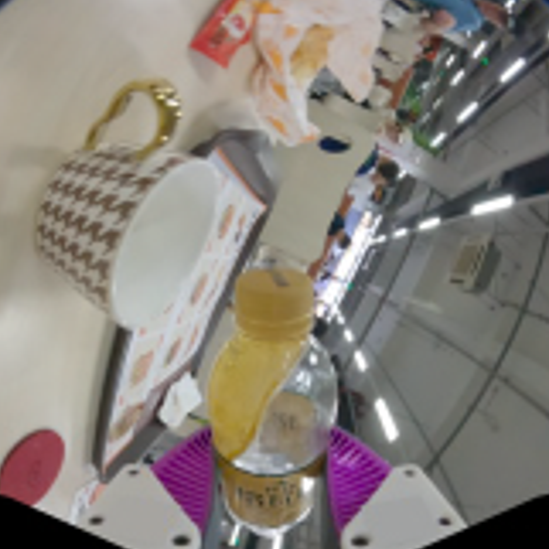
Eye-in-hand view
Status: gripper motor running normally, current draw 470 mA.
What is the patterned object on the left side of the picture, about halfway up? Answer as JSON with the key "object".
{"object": "mug"}
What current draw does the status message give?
470 mA
Let me check the distance from the gold handle @ 138,110 to the spot at pixel 482,492. I need it in mm.
3919 mm
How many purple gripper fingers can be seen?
Two
Let me know the depth of the gold handle @ 138,110. I need it in mm.
127 mm
Depth-wise, which is further back, the spot at pixel 482,492 or the mug @ 117,199?
the spot at pixel 482,492
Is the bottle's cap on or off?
The cap is on
